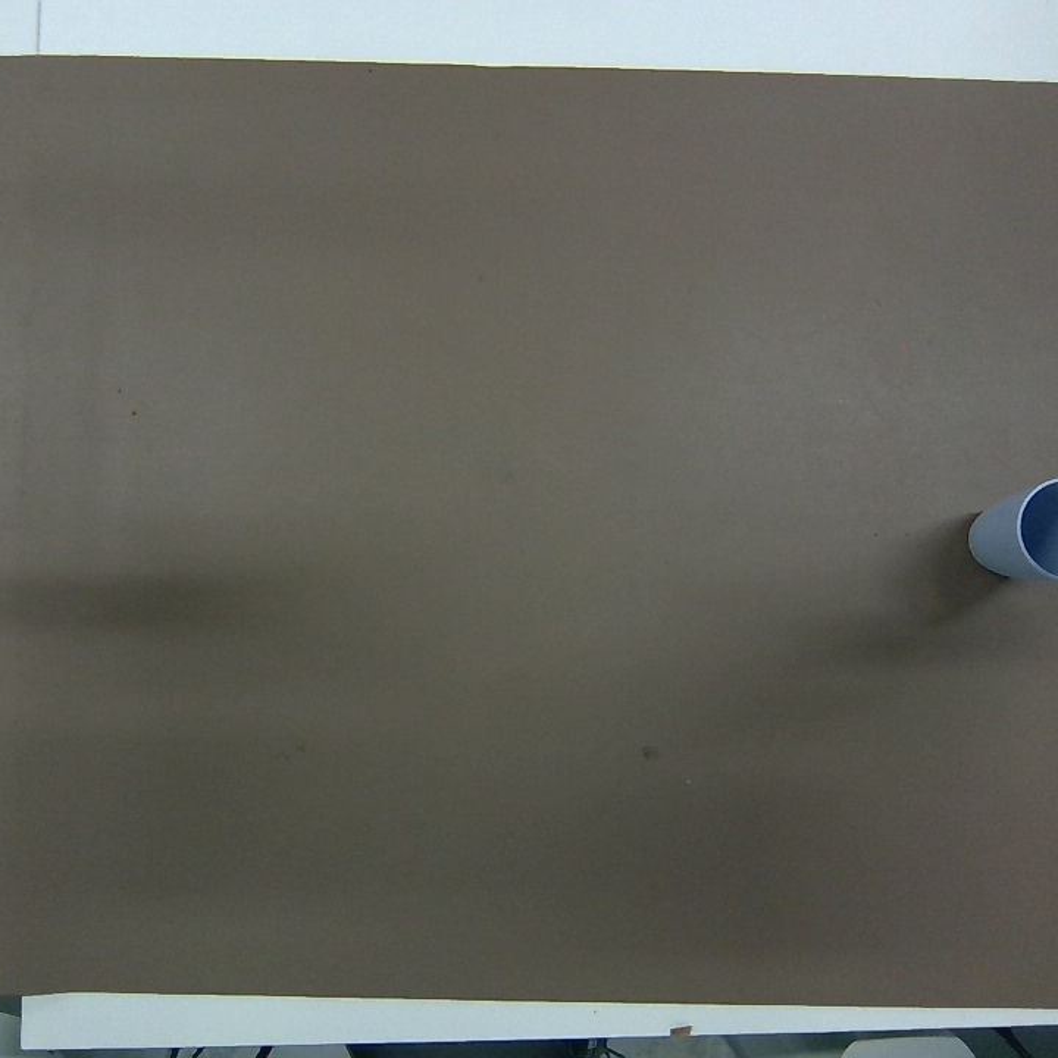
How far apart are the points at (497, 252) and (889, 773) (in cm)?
55.6
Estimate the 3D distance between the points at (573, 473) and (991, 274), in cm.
40.9
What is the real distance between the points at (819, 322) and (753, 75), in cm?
22.8
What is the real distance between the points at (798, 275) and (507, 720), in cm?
46.2
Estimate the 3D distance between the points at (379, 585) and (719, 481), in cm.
30.3
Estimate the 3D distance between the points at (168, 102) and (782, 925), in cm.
87.7
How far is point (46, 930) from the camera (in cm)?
81.4
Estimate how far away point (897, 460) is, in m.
0.854
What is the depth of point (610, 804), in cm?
83.6
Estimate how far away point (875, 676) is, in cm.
84.3
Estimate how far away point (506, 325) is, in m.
0.874
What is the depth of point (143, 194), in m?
0.879
